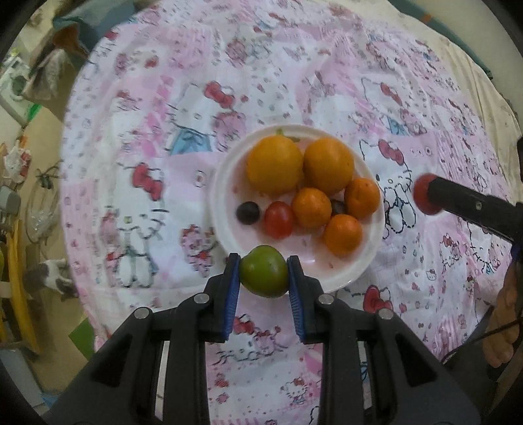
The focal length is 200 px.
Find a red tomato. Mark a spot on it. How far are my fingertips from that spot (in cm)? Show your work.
Where the fingertips would meet: at (262, 262), depth ≈ 13.1 cm
Red tomato: at (278, 219), depth ≈ 19.5 cm
Forward = object depth − fingertip depth = 19.5 − 13.1 = 6.4 cm
Right of the fingertips ≈ 1.6 cm
Down from the fingertips ≈ -2.6 cm
Distance = √(forward² + right² + down²) = √(6.4² + 1.6² + (-2.6)²) = 7.1 cm
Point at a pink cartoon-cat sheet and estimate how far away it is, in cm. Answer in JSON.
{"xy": [173, 87], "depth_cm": 24.6}
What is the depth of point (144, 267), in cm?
16.7
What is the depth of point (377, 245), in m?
0.196
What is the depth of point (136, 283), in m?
0.165
